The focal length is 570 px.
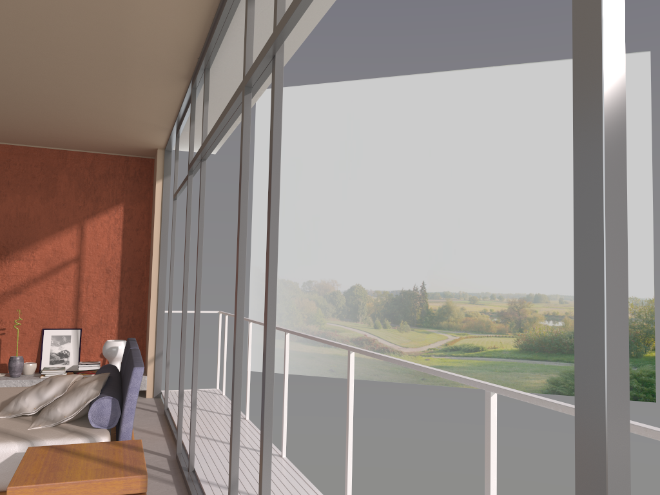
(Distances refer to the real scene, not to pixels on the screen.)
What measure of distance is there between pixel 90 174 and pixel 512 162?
1808 centimetres

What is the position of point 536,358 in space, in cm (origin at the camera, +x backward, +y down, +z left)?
(-2145, 417, -775)

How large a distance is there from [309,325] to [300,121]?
353 inches

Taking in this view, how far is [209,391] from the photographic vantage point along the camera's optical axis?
23.8 ft

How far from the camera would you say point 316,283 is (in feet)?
80.5

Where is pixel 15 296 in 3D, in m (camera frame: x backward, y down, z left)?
(-7.19, 0.62, 3.96)

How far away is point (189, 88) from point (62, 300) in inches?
152

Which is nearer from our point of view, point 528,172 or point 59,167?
point 59,167

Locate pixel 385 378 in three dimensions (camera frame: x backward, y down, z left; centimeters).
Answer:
(-2324, 533, -227)

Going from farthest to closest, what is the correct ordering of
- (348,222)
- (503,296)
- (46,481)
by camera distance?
(348,222)
(503,296)
(46,481)

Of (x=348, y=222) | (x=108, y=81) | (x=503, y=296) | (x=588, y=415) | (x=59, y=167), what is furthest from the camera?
(x=348, y=222)

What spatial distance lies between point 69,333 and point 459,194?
1795 centimetres

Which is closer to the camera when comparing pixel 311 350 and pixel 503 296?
pixel 503 296

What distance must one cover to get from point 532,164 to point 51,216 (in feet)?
61.5

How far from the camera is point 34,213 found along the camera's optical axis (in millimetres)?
7318

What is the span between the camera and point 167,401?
20.5 feet

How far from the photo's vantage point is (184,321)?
4710 mm

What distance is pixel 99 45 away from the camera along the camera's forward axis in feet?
13.8

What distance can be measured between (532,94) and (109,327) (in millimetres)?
19483

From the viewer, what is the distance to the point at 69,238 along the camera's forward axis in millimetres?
7452

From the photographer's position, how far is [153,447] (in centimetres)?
498

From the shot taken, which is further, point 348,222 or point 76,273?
point 348,222

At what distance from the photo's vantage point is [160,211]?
7.31m
